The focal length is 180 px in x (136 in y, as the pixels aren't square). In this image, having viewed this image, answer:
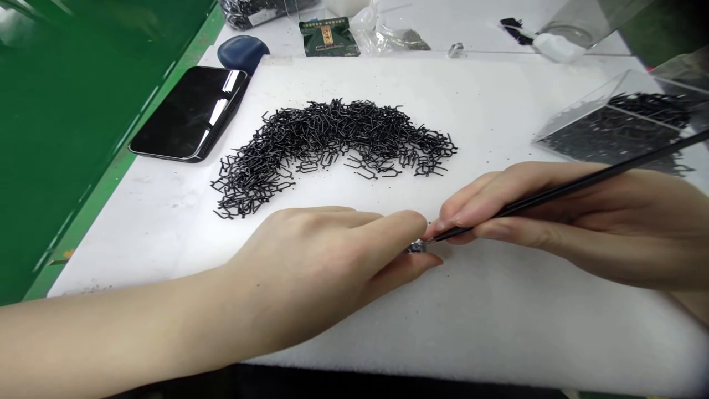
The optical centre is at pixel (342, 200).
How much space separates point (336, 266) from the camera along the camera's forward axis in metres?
0.062

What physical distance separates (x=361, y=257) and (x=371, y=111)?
0.173m

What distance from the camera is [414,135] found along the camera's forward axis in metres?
0.164

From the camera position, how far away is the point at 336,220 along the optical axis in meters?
0.082

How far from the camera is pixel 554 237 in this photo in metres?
0.083

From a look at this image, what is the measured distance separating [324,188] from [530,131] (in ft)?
0.690

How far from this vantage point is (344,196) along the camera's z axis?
0.148m

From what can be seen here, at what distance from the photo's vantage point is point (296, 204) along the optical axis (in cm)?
14.5

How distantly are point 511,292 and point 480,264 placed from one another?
0.093 feet

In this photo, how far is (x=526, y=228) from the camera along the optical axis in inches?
3.36

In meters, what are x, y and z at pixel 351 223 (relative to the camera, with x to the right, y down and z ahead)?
(0.004, 0.014, 0.081)

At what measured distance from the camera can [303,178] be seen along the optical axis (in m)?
0.154

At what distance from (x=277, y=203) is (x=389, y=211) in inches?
3.61

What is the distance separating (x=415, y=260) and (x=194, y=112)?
288mm

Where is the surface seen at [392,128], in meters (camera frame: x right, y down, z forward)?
(0.045, -0.088, 0.163)

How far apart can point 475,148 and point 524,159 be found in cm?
4.4

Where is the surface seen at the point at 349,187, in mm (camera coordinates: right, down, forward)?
(5, -15, 150)

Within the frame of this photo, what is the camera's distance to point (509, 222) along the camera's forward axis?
0.087 meters
